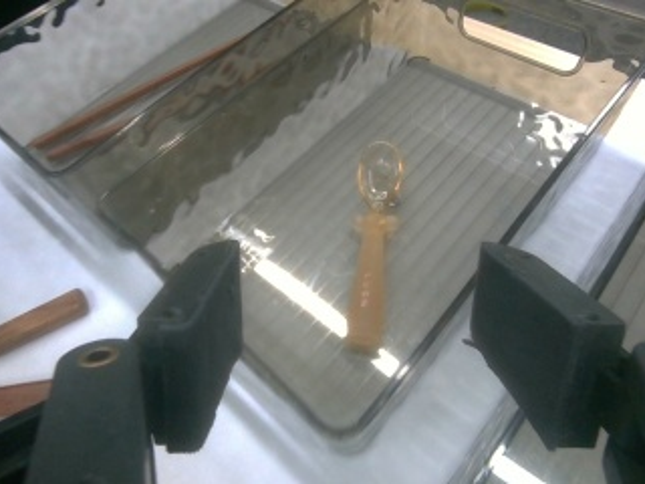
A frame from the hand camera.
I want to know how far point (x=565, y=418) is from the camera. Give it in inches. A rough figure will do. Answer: 3 inches.
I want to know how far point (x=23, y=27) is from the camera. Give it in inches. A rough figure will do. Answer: 11 inches.
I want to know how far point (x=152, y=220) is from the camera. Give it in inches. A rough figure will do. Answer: 9 inches.
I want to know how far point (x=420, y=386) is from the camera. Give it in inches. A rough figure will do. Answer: 9 inches.
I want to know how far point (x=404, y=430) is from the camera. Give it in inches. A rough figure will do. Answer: 8 inches.
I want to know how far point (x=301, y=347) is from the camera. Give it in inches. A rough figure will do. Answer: 9 inches.
